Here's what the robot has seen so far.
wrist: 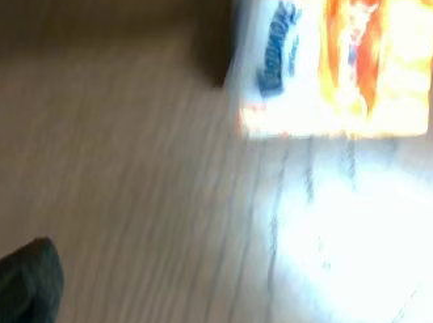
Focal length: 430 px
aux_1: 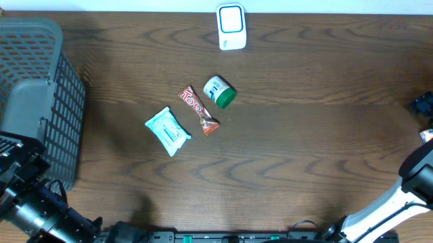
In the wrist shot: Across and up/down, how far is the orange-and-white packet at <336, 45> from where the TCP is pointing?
Move the gripper 2.4 centimetres right and 3.2 centimetres up.

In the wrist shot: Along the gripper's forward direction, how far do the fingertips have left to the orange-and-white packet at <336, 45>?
The orange-and-white packet at <336, 45>: 6.7 centimetres.

